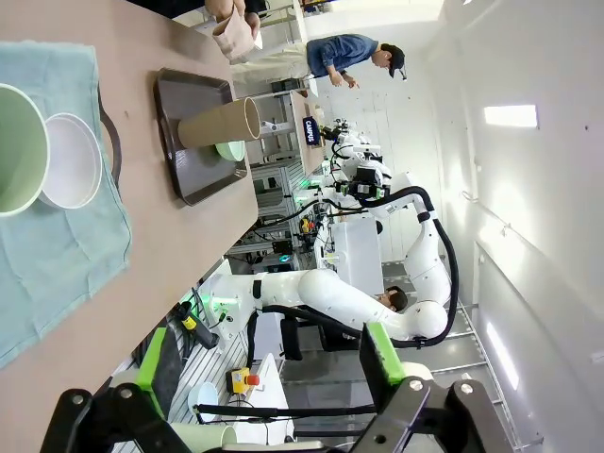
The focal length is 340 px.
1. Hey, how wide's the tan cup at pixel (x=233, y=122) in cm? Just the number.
7.1
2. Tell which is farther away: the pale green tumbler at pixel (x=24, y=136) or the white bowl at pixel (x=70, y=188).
white bowl
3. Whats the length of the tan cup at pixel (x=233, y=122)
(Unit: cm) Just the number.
17.3
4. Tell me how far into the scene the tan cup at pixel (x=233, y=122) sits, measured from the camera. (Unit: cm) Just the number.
63.1
